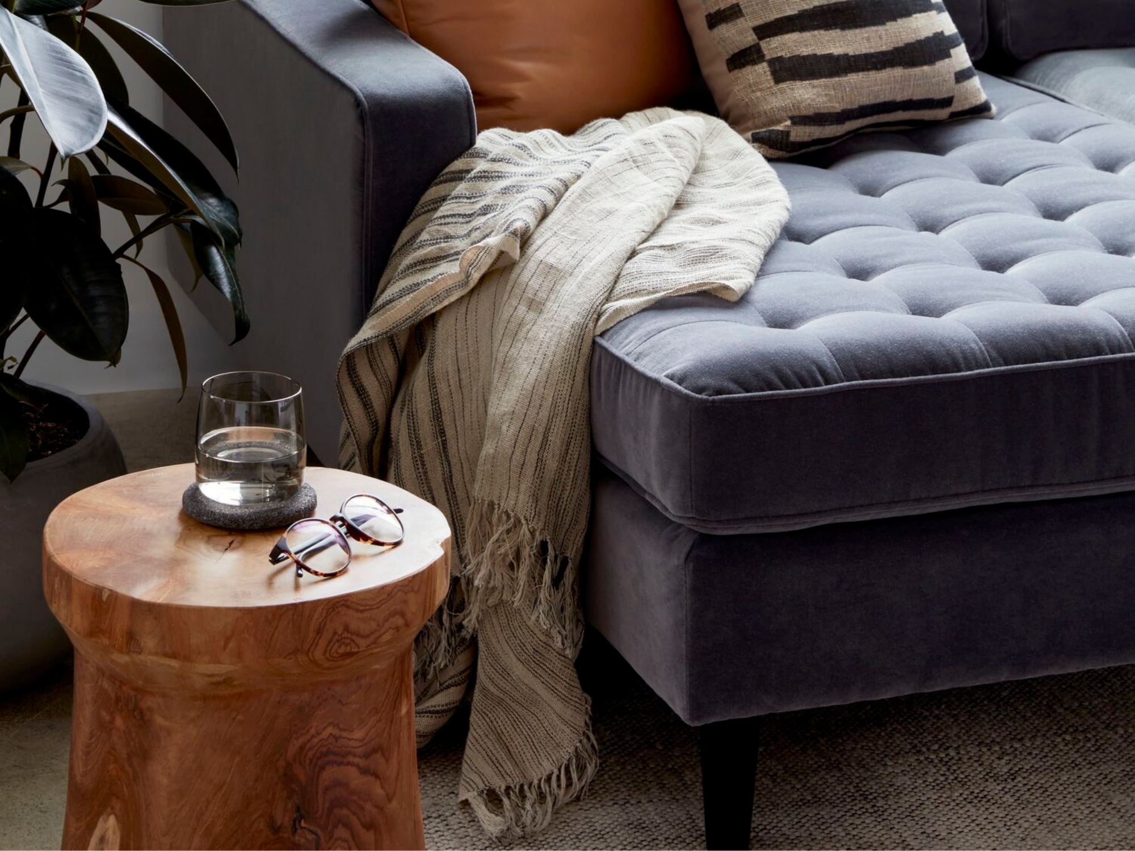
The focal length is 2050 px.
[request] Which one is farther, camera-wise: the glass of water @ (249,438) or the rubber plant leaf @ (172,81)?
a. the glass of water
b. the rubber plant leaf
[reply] b
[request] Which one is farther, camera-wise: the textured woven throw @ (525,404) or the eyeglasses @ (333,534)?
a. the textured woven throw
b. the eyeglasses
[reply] a
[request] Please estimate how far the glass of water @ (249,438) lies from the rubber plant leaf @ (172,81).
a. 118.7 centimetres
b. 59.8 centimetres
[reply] b
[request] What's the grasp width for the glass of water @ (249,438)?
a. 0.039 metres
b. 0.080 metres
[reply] b
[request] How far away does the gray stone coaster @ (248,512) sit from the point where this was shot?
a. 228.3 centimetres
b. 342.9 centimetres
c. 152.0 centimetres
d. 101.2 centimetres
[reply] c
